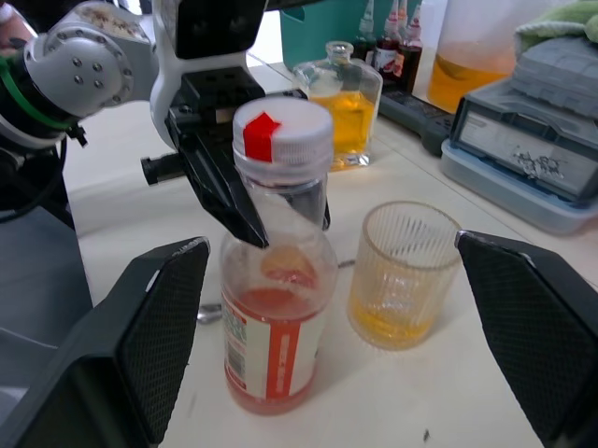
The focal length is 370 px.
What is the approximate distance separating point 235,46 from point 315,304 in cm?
13.4

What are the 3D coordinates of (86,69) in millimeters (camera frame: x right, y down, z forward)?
(-132, -94, 225)

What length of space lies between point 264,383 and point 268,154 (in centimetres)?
14.3

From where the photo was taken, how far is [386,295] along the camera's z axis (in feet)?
0.79

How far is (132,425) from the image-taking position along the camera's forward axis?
0.06 m

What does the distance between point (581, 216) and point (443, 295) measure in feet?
0.72

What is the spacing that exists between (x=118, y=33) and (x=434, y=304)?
268 mm

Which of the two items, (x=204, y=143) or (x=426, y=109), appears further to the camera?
(x=426, y=109)

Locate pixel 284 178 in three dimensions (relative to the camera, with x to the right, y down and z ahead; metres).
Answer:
(-0.005, -0.015, 0.136)

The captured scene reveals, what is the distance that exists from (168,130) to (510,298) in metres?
0.17

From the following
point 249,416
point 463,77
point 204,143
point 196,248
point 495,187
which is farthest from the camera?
point 463,77

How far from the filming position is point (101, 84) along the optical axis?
0.24 metres

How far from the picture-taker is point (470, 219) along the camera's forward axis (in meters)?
0.40

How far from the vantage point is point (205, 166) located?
6.58 inches

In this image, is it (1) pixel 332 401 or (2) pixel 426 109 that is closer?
(1) pixel 332 401

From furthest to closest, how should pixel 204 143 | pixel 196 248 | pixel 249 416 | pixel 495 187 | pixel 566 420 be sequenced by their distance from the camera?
pixel 495 187, pixel 249 416, pixel 204 143, pixel 196 248, pixel 566 420

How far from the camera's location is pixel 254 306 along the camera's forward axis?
0.17 m

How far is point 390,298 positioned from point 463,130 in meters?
0.28

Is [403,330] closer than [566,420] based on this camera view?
No

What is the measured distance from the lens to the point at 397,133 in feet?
1.78

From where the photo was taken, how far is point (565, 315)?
0.206 feet

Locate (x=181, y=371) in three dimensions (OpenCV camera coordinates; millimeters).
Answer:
(-26, 34, 82)

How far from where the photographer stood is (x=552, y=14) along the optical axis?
0.42 metres
